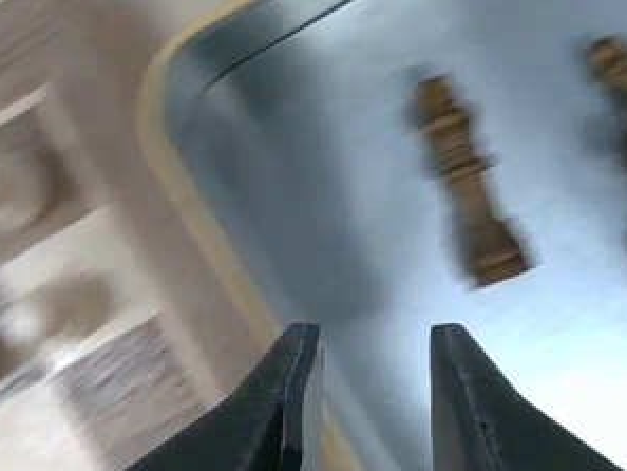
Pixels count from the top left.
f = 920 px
need distance the surface at (442, 17) to the surface at (579, 161)
=> Roughly 53 millimetres.
is the camera less than 500 millimetres away from the surface at (596, 180)
Return a boolean.
=> True
Could you work out the distance between the surface at (108, 89) and the surface at (596, 180)?
=> Roughly 128 millimetres.
